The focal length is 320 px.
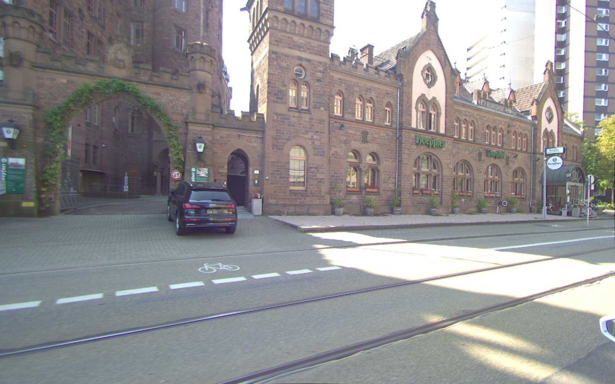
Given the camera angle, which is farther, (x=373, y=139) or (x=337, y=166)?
(x=373, y=139)

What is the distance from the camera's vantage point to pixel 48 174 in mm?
12203

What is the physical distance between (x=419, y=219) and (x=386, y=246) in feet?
24.8

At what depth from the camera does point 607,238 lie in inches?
497

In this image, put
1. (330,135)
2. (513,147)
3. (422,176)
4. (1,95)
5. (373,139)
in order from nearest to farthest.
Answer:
1. (1,95)
2. (330,135)
3. (373,139)
4. (422,176)
5. (513,147)

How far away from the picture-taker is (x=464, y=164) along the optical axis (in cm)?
2425

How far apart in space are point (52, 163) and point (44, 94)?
2.62 metres

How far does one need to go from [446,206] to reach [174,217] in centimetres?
1832

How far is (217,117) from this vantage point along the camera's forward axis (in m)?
14.9

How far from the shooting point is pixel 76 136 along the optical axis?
70.5 feet

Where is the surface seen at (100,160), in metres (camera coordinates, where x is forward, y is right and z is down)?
(24.51, -16.31, -2.50)

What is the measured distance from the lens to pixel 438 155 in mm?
21685

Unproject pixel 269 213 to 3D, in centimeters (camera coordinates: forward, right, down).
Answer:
(1534, -197, 90)

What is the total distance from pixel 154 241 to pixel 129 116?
23984 mm

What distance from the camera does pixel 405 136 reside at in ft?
65.7

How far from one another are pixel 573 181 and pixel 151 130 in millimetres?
37498

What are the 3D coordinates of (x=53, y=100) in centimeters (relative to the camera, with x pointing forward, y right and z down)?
(1236, -1002, -351)

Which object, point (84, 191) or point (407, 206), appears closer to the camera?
point (407, 206)

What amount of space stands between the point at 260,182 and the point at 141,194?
14.7m

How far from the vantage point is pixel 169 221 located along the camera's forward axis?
39.1 ft

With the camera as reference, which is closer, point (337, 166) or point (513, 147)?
point (337, 166)

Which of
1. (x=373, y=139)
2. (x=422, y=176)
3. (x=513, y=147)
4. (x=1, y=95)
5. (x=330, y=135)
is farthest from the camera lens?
(x=513, y=147)

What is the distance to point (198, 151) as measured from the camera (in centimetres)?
1410
